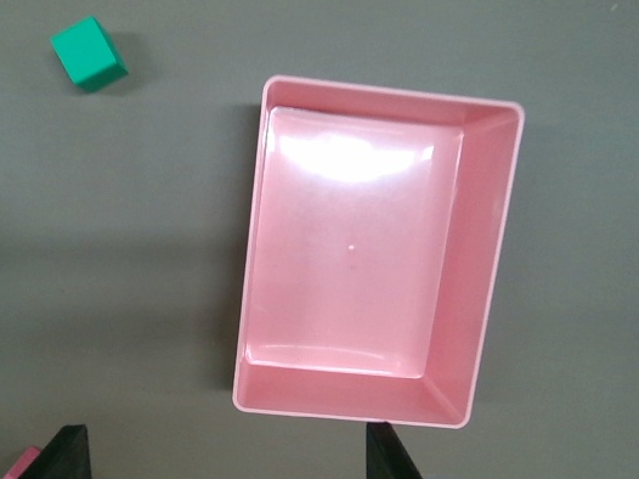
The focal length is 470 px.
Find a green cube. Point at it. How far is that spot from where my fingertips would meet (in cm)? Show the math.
Where the fingertips would meet: at (228, 429), depth ≈ 16.4 cm
Green cube: at (90, 52), depth ≈ 45.7 cm
Ahead = object depth - fingertip depth = 45.7 - 16.4 = 29.3 cm
Right of the fingertips ≈ -15.4 cm
Down from the fingertips ≈ -26.1 cm
Distance = √(ahead² + right² + down²) = √(29.3² + (-15.4)² + (-26.1)²) = 42.2 cm
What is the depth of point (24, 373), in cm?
56.3
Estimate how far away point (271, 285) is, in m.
0.551
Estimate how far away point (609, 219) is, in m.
0.544
